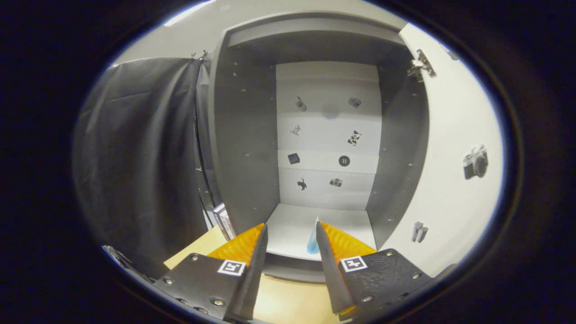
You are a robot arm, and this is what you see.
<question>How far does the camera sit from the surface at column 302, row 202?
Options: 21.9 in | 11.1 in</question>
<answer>21.9 in</answer>
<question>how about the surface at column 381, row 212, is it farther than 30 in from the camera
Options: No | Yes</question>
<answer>No</answer>
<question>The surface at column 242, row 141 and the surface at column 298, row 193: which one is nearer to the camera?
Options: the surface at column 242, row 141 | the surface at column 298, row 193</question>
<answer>the surface at column 242, row 141</answer>
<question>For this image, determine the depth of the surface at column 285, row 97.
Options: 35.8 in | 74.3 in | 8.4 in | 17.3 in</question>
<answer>17.3 in</answer>
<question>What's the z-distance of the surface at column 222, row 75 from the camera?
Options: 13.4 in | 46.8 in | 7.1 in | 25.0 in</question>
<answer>7.1 in</answer>
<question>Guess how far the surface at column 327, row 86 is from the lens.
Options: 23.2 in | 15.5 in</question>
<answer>15.5 in</answer>
